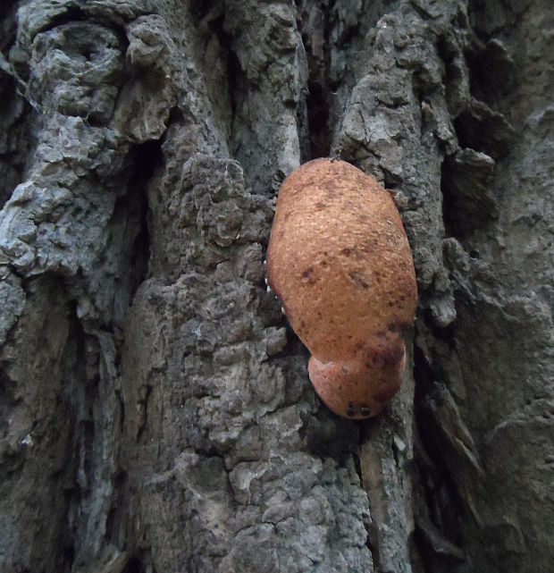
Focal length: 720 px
From the lens, the fungus cap at [344, 282] is about 340 mm away.
From where the picture was taken, the spot at pixel [204, 193] is about 399 mm away.
As far as I can tell, the spot at pixel [105, 9] is 430 mm from the camera.
